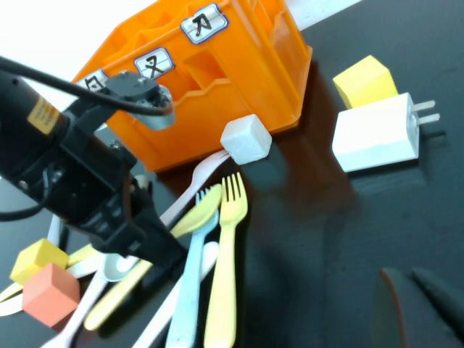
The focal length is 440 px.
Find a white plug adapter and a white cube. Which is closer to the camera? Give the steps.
White plug adapter: pixel (375, 133), depth ≈ 31.9 cm
White cube: pixel (245, 138), depth ≈ 40.9 cm
Comparison: 31.9 < 40.9
Closer: white plug adapter
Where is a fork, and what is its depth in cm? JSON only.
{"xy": [221, 320], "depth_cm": 29.6}
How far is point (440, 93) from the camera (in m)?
0.353
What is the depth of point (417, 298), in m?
0.097
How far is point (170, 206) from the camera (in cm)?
45.0
